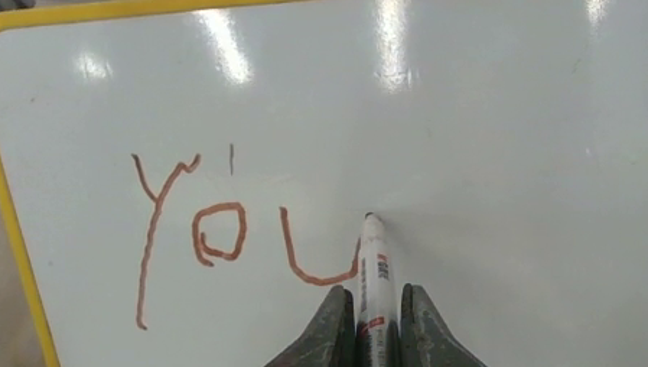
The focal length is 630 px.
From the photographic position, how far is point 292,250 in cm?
23.3

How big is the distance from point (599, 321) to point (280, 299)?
118 millimetres

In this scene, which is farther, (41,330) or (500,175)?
(41,330)

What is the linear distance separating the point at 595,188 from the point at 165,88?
15.1 centimetres

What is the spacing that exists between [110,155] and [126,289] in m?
0.056

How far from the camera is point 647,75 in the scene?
0.590 feet

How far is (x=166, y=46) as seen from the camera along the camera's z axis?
22.4 cm

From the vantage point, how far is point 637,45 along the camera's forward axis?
179 mm

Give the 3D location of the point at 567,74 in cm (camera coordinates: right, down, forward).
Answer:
(7.6, -3.4, 18.7)

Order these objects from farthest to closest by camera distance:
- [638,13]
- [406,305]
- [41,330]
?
[41,330] > [638,13] > [406,305]

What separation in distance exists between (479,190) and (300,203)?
0.064 metres

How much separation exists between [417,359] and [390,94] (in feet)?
0.399

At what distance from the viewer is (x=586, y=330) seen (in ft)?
0.681

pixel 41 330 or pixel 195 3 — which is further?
pixel 41 330

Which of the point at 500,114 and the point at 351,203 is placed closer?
the point at 500,114

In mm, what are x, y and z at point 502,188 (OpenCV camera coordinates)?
(60, 2, 203)

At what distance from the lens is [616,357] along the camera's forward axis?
0.679 ft

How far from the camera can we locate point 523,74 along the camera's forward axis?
19.1 centimetres

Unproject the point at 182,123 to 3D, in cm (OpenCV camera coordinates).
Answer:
(-4.9, -2.1, 23.1)

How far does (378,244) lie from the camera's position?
0.176 m

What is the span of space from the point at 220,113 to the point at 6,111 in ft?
0.276

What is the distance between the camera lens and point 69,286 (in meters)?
0.266

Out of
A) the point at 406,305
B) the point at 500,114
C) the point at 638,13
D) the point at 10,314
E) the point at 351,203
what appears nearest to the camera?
the point at 406,305
